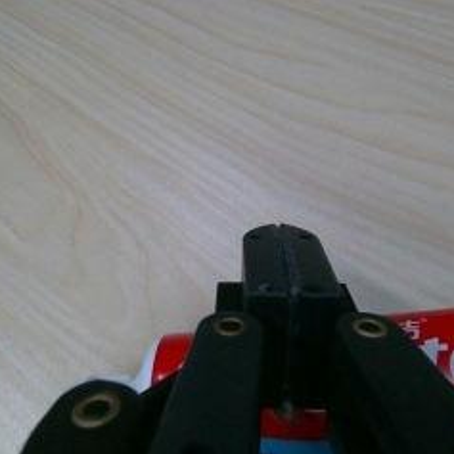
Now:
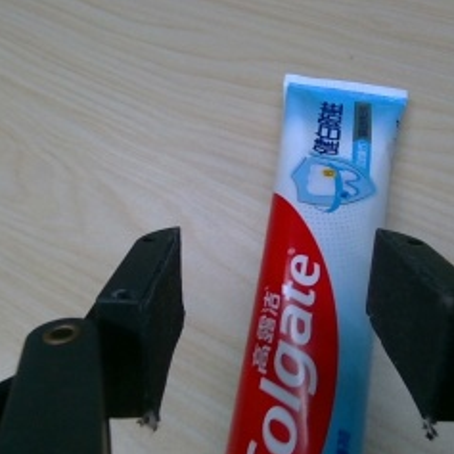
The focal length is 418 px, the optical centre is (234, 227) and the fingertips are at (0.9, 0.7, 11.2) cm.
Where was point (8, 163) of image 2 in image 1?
[63, 225]
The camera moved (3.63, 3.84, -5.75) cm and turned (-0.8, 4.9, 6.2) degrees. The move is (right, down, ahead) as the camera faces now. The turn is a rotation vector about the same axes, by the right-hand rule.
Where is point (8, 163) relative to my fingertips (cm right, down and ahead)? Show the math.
Same point in image 1: (63, 225)
Lens distortion: small
Without the rotation = (63, 225) rotated by (0.8, -4.9, -6.2) degrees = (20, 240)
Disparity in y = 240 − 163 = 77 px
Pixels from centre = 240 − 227 = 13 px
Depth = (focal length × move down − pixels from centre × move ahead) ÷ disparity = (418 × 3.84 − 13 × (-5.75)) ÷ 77 = (1605.12 − (-74.75)) ÷ 77 = 1679.87 ÷ 77 = 21.8 cm
Right of the camera = (x − centre x) × depth ÷ focal length = (8 − 234) × 21.8 ÷ 418 = -11.8 cm
Down from the camera = (y − centre y) × depth ÷ focal length = (163 − 227) × 21.8 ÷ 418 = -3.3 cm
From the fingertips = (right, down, depth) − fingertips = (-11.8, -3.3, 21.8) − (0.9, 0.7, 11.2) = (-12.7, -4.0, 10.6) cm
Between the fingers? no
